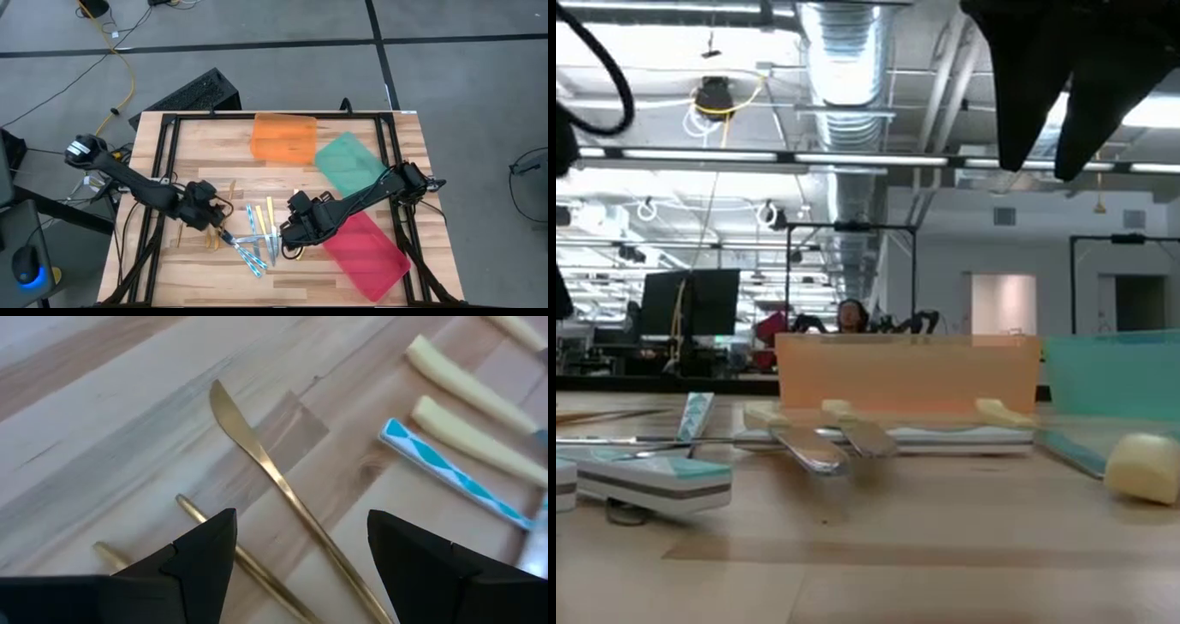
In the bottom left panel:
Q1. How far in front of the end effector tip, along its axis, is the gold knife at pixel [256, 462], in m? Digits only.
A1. 0.066

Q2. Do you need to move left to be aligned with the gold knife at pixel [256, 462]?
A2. Yes

